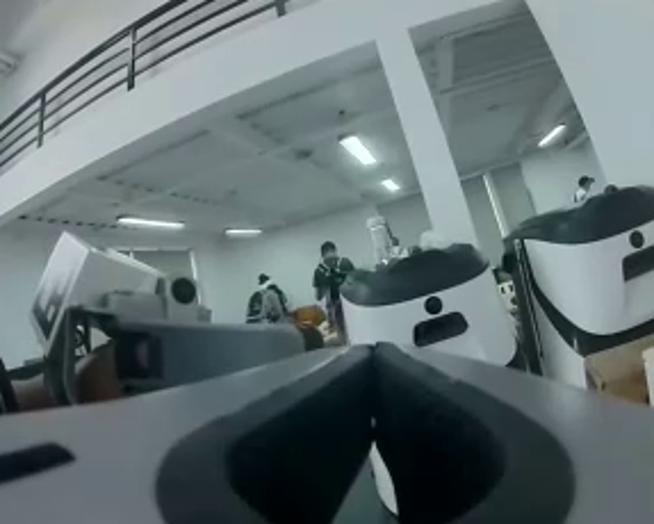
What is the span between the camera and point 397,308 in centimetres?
103.1

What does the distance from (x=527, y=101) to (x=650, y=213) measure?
3575 millimetres

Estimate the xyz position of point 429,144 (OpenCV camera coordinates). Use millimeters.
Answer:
(554, -628, 1734)

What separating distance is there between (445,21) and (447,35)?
18.4cm

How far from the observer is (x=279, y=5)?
209.3 cm

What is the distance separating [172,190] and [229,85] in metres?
2.471

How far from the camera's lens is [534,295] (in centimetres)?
113.2

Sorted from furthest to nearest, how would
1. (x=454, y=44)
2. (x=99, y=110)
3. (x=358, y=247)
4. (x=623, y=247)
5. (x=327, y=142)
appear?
(x=358, y=247)
(x=327, y=142)
(x=99, y=110)
(x=454, y=44)
(x=623, y=247)

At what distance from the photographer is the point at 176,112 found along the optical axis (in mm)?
2237

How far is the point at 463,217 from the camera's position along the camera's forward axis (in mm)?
1701

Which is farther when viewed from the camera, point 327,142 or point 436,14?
point 327,142

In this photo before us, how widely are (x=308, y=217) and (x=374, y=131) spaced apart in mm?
3028

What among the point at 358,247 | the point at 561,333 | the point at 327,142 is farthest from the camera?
the point at 358,247

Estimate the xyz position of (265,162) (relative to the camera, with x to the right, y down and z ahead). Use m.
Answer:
(-0.714, -1.094, 3.781)

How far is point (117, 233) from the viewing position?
5.338m

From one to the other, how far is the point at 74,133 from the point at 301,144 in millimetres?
2172

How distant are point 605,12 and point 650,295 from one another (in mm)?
1079

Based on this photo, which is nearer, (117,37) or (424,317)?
(424,317)

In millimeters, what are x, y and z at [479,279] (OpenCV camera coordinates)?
(472, 67, 1026)

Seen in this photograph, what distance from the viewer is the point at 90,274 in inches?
7.40

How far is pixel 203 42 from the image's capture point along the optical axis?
237.2 cm

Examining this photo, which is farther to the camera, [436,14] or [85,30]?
[85,30]

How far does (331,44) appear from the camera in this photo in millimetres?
1837
